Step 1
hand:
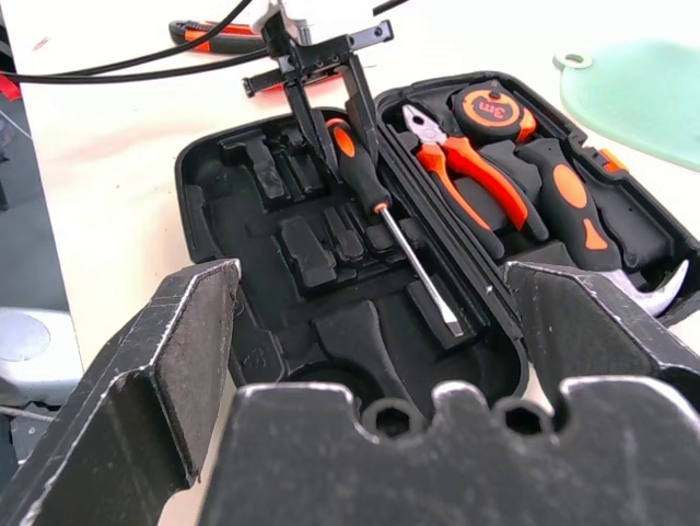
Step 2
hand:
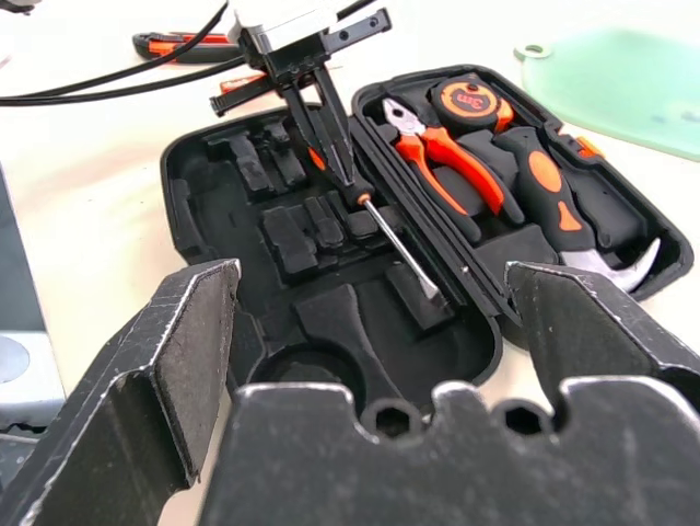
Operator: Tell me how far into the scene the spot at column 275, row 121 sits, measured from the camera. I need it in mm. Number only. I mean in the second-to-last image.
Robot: 317
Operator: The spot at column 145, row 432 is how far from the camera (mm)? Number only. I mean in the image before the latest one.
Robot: 60
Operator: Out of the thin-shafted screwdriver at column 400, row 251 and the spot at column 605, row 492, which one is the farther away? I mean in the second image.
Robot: thin-shafted screwdriver at column 400, row 251
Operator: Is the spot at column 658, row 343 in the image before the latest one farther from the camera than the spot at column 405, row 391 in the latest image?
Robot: no
